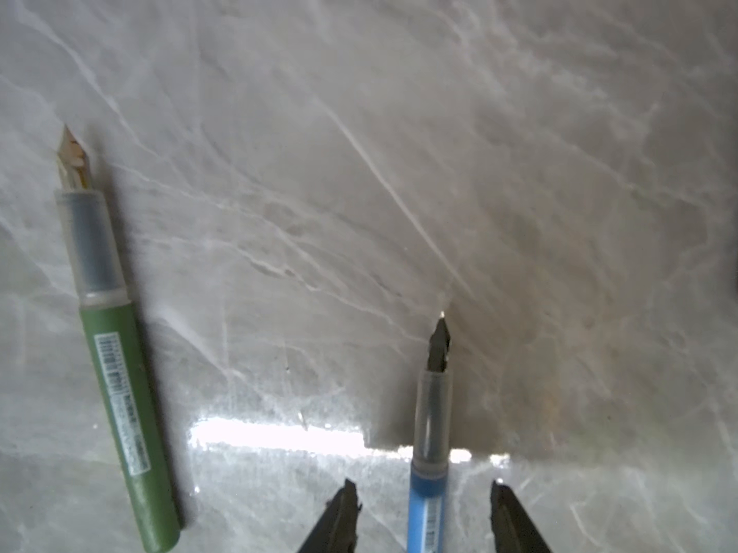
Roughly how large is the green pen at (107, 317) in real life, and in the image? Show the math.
Real size: about 12.1 cm
Edge pixels: (61, 140), (169, 549)
Size in pixels = sqrt((169 - 61)^2 + (549 - 140)^2) = 423 px
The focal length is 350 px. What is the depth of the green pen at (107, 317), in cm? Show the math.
Depth = focal length * real size / size in pixels = 350 * 12.1 / 423 = 10.0 cm
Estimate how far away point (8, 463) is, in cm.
12.1
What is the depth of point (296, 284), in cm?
10.4
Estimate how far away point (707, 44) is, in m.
0.088
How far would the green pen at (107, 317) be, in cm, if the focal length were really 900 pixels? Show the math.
Depth = focal length * real size / size in pixels = 900 * 12.1 / 423 = 25.7 cm
